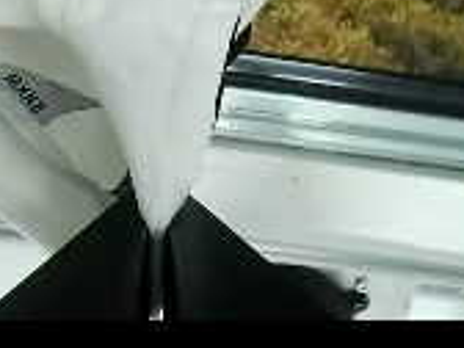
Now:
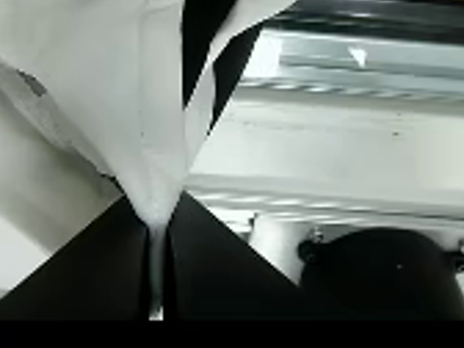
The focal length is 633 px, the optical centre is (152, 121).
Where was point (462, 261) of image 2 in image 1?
[359, 299]
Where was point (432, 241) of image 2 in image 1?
[331, 279]
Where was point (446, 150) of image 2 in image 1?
[337, 196]
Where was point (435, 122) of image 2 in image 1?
[325, 169]
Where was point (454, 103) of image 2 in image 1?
[341, 153]
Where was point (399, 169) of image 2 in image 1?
[298, 212]
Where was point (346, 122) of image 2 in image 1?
[251, 165]
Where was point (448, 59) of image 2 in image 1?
[333, 113]
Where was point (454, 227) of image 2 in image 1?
[348, 268]
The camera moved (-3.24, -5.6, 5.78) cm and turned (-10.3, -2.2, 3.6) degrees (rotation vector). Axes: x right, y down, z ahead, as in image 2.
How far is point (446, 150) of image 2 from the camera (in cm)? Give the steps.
Match in image 1: (337, 196)
Lens distortion: small
With the camera's turn undone = (337, 196) rotated by (10.3, 2.2, -3.6) degrees = (364, 69)
Parallax in x = 364 − 446 = -82 px
Pixels from centre = 364 − 152 = 212 px
Depth = (focal length × move right − pixels from centre × move ahead) / parallax = (633 × (-3.24) − 212 × 5.78) / (-82) = (-2050.92 − 1225.36) / (-82) = -3276.28 / (-82) = 40.0 cm
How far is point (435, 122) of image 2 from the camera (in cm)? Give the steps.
Match in image 1: (325, 169)
Lens distortion: small
With the camera's turn undone = (325, 169) rotated by (10.3, 2.2, -3.6) degrees = (351, 43)
Parallax in x = 351 − 435 = -84 px
Pixels from centre = 351 − 152 = 199 px
Depth = (focal length × move right − pixels from centre × move ahead) / parallax = (633 × (-3.24) − 199 × 5.78) / (-84) = (-2050.92 − 1150.22) / (-84) = -3201.14 / (-84) = 38.1 cm
